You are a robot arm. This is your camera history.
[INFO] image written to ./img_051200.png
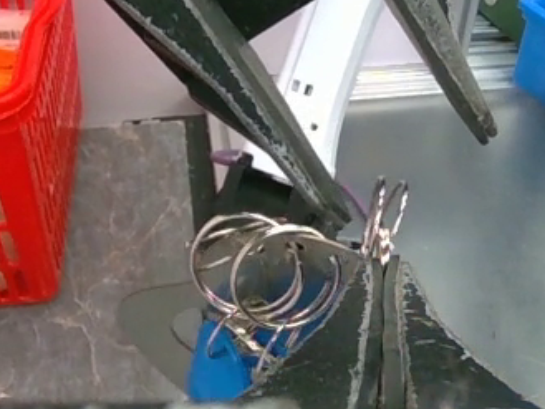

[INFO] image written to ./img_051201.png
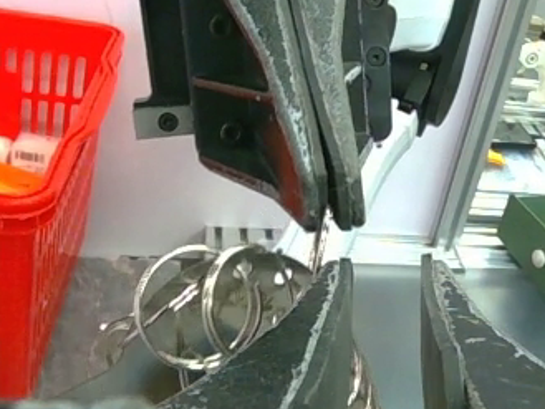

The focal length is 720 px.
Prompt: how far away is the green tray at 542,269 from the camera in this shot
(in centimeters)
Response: I'd say 82.7 cm.

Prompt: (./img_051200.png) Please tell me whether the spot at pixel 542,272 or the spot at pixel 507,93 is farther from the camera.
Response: The spot at pixel 507,93, it's more distant.

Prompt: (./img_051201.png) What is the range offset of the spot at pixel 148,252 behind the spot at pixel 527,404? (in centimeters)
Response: Around 78.3 cm, I think.

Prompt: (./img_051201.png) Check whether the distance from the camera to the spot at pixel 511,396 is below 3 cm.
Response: no

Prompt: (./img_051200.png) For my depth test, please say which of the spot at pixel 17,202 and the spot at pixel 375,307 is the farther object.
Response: The spot at pixel 17,202 is further.

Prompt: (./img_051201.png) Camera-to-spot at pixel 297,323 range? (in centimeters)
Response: Estimated at 10.8 cm.

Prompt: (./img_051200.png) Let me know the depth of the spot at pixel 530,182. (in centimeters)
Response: It's about 73.0 cm away.

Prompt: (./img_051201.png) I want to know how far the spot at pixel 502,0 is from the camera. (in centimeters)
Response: Depth: 73.4 cm.

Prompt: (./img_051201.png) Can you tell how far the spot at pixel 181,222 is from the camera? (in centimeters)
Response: Estimated at 84.7 cm.

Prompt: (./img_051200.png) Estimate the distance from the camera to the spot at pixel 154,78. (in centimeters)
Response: The spot at pixel 154,78 sits about 81.0 cm away.

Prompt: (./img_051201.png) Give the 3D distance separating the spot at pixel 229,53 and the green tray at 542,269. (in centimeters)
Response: Around 71.8 cm, point to point.

